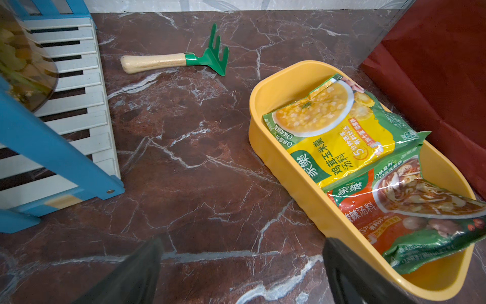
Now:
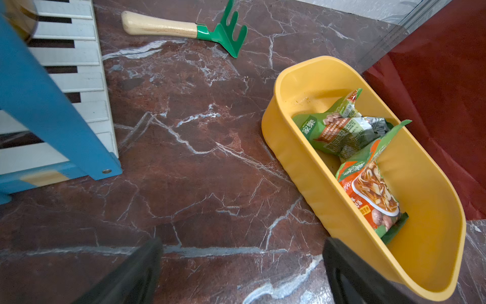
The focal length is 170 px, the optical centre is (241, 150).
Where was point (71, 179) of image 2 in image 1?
[84, 201]
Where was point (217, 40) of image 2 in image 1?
[206, 63]
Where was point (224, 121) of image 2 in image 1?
[214, 135]
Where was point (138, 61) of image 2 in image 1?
[137, 94]
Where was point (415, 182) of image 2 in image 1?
[419, 172]
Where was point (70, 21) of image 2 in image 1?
[82, 73]
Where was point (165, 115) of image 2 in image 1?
[160, 137]
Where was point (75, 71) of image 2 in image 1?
[86, 112]
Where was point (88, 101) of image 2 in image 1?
[95, 135]
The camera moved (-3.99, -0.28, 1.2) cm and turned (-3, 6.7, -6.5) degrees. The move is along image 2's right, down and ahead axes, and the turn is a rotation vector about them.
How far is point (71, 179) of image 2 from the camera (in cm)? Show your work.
Same point in image 1: (84, 201)
Lens distortion: small
Without the rotation = (84, 201) rotated by (3, -6.7, 6.5) degrees = (40, 176)
Parallax in x = 40 - 71 = -31 px
Pixels from centre = 40 - 241 = -201 px
Depth = (focal length * move right - pixels from centre * move ahead) / parallax = (170 * (-3.99) - (-201) * 1.2) / (-31) = (-678.3 - (-241.2)) / (-31) = -437.1 / (-31) = 14.1 cm
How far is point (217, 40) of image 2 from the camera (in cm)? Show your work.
Same point in image 1: (206, 63)
Lens distortion: small, but non-square pixels can throw off triangulation
Depth ~ 26.1 cm
